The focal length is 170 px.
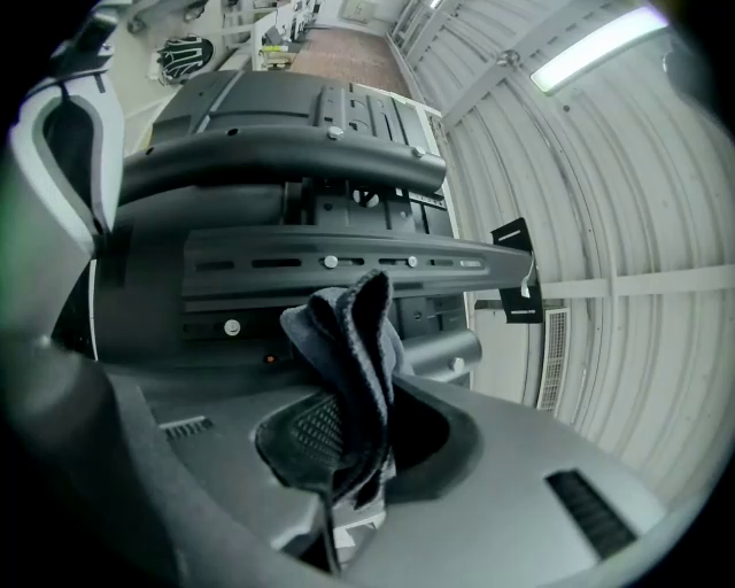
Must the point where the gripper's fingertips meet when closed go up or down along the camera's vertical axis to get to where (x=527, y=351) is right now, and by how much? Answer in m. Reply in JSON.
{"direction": "down", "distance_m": 0.359}

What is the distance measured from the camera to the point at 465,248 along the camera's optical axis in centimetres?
21.7

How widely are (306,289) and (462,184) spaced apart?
214.0 centimetres

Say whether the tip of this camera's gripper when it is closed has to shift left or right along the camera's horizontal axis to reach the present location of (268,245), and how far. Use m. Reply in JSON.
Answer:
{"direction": "left", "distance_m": 0.082}

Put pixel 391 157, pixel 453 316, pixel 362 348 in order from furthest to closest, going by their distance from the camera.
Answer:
pixel 453 316 > pixel 391 157 > pixel 362 348

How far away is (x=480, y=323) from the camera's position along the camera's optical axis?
127.8 centimetres

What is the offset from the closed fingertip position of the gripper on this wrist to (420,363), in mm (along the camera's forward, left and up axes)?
(25, -47, -6)

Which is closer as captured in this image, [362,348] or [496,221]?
[362,348]

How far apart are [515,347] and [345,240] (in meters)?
1.408

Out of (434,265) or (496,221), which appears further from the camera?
(496,221)

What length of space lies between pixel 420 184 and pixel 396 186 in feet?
0.089

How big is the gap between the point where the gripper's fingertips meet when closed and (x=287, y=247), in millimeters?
118

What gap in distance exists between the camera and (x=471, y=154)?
1402 mm

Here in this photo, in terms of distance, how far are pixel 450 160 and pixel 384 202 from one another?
7.053 feet

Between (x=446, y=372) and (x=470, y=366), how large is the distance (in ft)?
0.097

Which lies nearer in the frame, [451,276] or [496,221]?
[451,276]

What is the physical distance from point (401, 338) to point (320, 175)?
0.588ft

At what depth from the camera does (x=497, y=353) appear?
111.8cm

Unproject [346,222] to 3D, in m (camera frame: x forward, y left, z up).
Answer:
(0.168, 0.025, 0.070)

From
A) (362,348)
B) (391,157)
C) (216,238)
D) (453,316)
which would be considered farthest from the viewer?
(453,316)

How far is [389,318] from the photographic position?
17.5cm

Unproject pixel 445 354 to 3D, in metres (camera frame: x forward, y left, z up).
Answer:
(0.140, -0.064, -0.055)

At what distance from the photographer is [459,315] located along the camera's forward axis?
36.1 centimetres

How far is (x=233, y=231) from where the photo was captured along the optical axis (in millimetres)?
125

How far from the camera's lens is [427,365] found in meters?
0.131

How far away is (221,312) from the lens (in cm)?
15.1

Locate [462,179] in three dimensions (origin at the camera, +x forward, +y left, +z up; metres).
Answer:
(1.584, -1.002, 1.226)
